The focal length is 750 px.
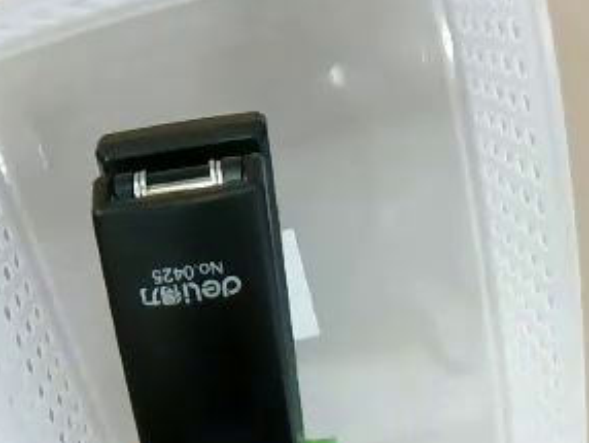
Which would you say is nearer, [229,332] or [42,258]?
[229,332]

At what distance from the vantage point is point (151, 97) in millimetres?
288

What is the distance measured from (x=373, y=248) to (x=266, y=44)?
0.318ft

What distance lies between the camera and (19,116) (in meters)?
0.282

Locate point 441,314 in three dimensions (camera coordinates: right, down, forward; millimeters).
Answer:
(67, 41, 330)

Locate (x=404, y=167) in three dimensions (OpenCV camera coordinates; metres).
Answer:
(0.046, -0.023, 0.310)

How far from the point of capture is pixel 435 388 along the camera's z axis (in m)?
0.341

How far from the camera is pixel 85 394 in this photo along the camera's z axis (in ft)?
1.043

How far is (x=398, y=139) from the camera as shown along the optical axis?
30.6 cm

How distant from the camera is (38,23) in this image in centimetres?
25.8

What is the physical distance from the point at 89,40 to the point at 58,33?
1.2 centimetres

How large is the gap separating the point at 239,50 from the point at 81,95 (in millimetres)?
65

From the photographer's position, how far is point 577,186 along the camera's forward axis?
12.92 inches

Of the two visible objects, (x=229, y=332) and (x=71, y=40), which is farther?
(x=71, y=40)

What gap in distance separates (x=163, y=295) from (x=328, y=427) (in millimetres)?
237

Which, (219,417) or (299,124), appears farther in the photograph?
(299,124)

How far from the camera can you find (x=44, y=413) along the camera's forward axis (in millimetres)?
309
